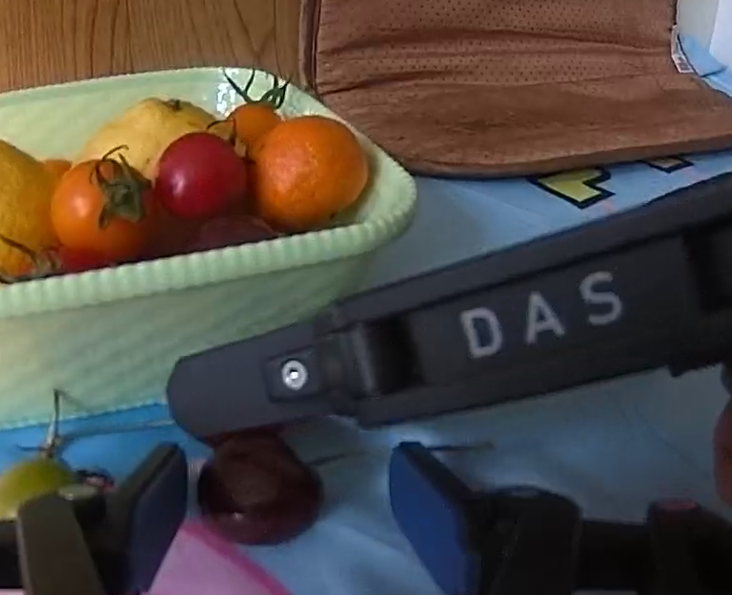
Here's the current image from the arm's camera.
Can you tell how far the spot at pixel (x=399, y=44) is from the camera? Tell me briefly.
43.6 centimetres.
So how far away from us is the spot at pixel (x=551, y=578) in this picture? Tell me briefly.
Depth: 7.9 centimetres.
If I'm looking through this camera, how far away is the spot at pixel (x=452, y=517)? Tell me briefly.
It's roughly 10.9 centimetres from the lens.
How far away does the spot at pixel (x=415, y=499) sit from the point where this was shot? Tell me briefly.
12.7 centimetres.
